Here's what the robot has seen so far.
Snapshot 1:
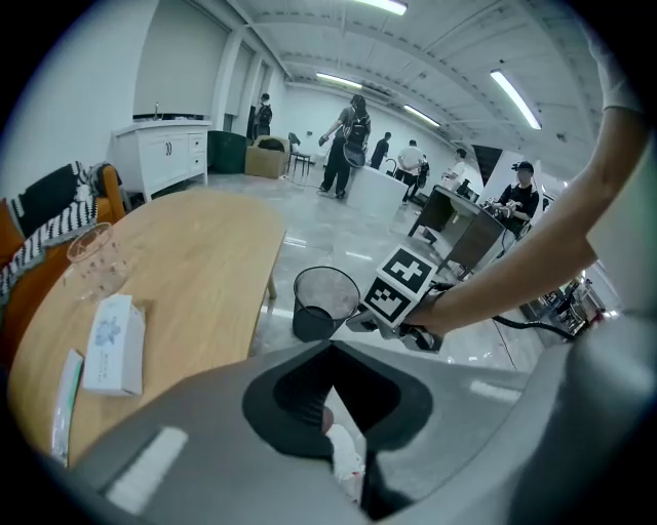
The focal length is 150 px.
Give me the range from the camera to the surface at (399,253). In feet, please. 0.7 feet.
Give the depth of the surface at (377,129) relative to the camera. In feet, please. 12.4 feet.
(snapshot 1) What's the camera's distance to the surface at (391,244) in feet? 5.2 feet.
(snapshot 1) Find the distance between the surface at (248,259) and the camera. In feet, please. 0.9 feet.
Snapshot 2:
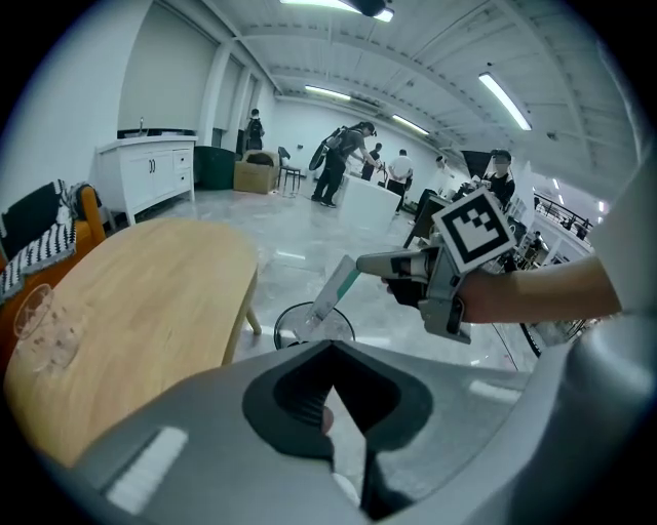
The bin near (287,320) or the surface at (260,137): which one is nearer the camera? The bin near (287,320).
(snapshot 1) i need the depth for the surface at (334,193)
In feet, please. 8.2 feet.
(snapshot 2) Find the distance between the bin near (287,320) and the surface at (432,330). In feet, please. 1.4 feet.
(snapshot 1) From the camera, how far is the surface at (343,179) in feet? 7.0 feet.
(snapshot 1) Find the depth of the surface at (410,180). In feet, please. 11.3 feet.
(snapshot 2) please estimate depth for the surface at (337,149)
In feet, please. 6.8 feet.
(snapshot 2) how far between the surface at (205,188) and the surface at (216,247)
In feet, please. 9.0 feet.
